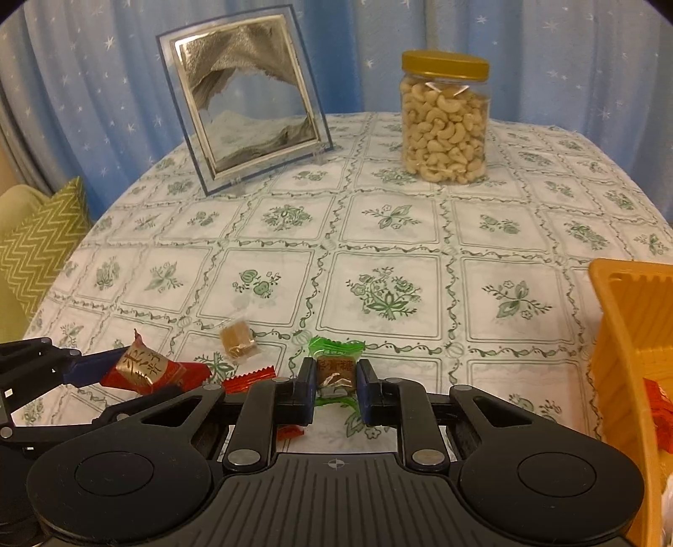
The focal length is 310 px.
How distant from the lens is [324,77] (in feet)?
1.730

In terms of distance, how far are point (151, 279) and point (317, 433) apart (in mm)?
217

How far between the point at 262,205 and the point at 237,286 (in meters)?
0.114

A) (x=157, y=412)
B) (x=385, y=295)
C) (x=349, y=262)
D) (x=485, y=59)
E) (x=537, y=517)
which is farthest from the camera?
(x=485, y=59)

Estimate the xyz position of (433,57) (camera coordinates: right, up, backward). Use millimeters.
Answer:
(95, 225, -232)

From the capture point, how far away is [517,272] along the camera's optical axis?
216 mm

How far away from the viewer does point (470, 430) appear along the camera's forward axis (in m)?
0.067

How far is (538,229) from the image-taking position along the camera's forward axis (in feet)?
0.804

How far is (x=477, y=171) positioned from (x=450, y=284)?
0.547 feet

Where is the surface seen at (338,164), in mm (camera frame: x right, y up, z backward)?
(5, 155, -365)

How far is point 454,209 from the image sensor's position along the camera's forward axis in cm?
27.6

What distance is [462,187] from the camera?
0.994 feet

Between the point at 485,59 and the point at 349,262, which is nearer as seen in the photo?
the point at 349,262

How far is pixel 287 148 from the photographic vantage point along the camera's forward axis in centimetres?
35.4

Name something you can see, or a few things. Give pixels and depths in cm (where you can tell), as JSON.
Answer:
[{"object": "yellow lid", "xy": [446, 66], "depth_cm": 23.0}, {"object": "green zigzag cushion", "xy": [41, 245]}, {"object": "green wrapped candy", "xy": [335, 371], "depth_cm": 13.1}, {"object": "orange tray", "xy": [623, 346]}, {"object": "red candy", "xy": [657, 413]}, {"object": "round table", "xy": [379, 236], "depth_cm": 26.2}]

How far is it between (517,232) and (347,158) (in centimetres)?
22.5

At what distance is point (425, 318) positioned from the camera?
0.204 meters

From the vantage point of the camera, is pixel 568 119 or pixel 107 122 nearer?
pixel 568 119
